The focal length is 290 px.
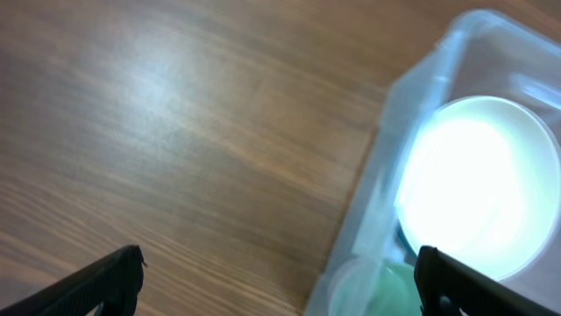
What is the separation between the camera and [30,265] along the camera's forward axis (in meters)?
0.320

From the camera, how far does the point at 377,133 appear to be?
0.371 metres

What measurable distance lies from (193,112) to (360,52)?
22.9 cm

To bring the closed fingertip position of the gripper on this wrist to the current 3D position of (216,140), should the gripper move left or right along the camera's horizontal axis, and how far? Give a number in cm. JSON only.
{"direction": "left", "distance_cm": 7.8}

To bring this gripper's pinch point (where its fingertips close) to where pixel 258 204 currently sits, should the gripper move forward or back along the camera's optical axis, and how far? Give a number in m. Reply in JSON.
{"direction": "forward", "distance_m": 0.257}

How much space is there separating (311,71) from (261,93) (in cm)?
7.1

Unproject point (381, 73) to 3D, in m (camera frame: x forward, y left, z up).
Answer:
(0.375, -0.133, 0.113)

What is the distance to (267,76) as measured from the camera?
0.359 metres

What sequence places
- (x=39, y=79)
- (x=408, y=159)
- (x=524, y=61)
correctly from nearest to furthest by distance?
(x=408, y=159), (x=524, y=61), (x=39, y=79)

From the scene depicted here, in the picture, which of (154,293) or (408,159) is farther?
(154,293)

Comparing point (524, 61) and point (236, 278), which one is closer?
point (524, 61)

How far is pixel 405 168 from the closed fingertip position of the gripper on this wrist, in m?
0.177

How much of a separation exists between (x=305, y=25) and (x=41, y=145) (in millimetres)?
349

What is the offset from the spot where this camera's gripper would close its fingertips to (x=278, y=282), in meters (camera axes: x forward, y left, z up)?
(0.256, 0.003, -0.119)

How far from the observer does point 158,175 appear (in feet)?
1.115

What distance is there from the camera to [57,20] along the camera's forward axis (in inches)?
13.14

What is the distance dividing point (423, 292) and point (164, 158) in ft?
1.036

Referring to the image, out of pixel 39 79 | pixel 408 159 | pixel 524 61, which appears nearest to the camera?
pixel 408 159

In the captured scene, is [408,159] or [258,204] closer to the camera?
[408,159]

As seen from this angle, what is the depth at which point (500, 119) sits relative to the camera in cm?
31.7

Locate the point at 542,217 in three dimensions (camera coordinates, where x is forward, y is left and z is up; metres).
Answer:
(0.327, -0.303, -0.068)

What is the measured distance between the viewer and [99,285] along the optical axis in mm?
74

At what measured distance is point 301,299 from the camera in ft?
1.161

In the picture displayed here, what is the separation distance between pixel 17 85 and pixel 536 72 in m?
0.558

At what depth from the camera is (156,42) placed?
0.346 metres

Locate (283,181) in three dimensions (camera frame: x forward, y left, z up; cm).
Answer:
(35.6, -0.3, -2.8)

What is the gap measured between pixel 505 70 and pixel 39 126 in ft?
1.684
